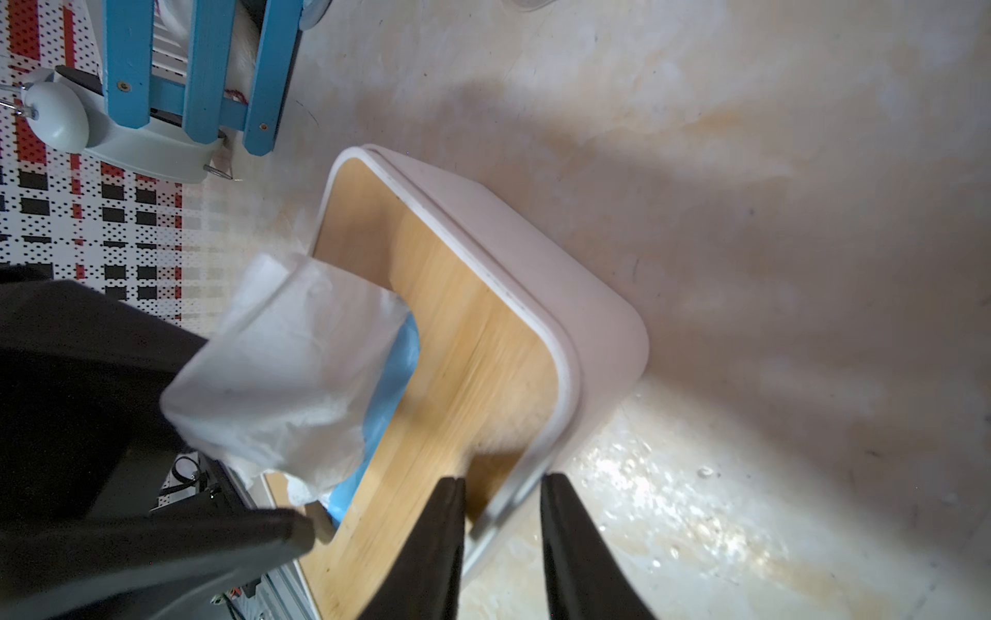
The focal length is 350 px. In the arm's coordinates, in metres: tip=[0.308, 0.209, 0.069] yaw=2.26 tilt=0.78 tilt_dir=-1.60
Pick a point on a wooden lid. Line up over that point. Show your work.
Wooden lid: pixel (472, 343)
Going straight down, the gripper lands at: (501, 502)
Offset right in the image ~ -0.008 m
Offset up in the image ~ 0.041 m
Image right, in the arm's axes = (cos(yaw), sin(yaw)) = (cos(2.26), sin(2.26)) = (-0.636, 0.772)
Image up, in the arm's axes = (-sin(yaw), cos(yaw)) = (-0.772, -0.636)
Move = offset right * image right + offset up * image up = -0.008 * (-0.636, 0.772) + 0.041 * (-0.772, -0.636) = (-0.027, -0.032) m
Goal = tip + move = (0.308, 0.209) + (-0.027, -0.032) = (0.281, 0.177) m
Length of the move = sqrt((-0.027)**2 + (-0.032)**2) = 0.042 m
Lined up already (within 0.02 m)? 0.042 >= 0.02, so no
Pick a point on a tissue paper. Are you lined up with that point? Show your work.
Tissue paper: pixel (289, 365)
Going straight down, the gripper lands at: (501, 502)
Offset right in the image ~ -0.051 m
Offset up in the image ~ 0.034 m
Image right, in the arm's axes = (cos(yaw), sin(yaw)) = (cos(2.26), sin(2.26)) = (-0.636, 0.772)
Image up, in the arm's axes = (-sin(yaw), cos(yaw)) = (-0.772, -0.636)
Move = offset right * image right + offset up * image up = -0.051 * (-0.636, 0.772) + 0.034 * (-0.772, -0.636) = (0.006, -0.061) m
Goal = tip + move = (0.308, 0.209) + (0.006, -0.061) = (0.314, 0.148) m
Length of the move = sqrt(0.006**2 + (-0.061)**2) = 0.061 m
Lined up (within 0.02 m)? 0.061 >= 0.02, so no
